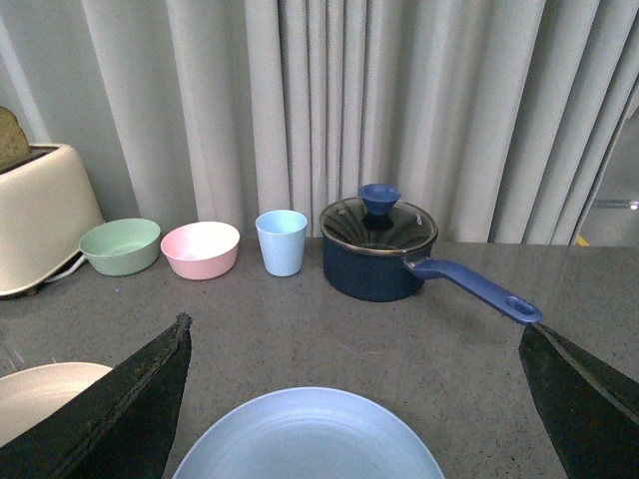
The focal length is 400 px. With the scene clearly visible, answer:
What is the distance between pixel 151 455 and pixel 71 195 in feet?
2.123

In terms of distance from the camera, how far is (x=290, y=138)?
0.611 metres

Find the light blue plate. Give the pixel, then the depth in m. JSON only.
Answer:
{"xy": [311, 439], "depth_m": 0.364}

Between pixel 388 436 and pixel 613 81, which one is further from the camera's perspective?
pixel 613 81

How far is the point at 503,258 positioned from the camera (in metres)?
0.660

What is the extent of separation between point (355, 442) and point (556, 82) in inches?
21.09

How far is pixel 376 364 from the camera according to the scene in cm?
45.3

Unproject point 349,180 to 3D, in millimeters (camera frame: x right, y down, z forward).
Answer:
(48, -104, 644)

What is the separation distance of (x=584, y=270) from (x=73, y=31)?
85.5 cm

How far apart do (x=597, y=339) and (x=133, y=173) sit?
715 mm

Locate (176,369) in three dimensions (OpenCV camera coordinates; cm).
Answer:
(-3.3, 2.8, 9.0)

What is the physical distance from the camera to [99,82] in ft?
1.975

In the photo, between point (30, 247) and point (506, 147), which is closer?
point (30, 247)

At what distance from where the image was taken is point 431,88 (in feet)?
1.868

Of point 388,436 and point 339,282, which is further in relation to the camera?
point 339,282

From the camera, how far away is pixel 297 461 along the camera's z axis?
348 mm

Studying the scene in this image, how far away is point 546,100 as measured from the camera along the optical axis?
1.849ft

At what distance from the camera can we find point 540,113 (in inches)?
22.67
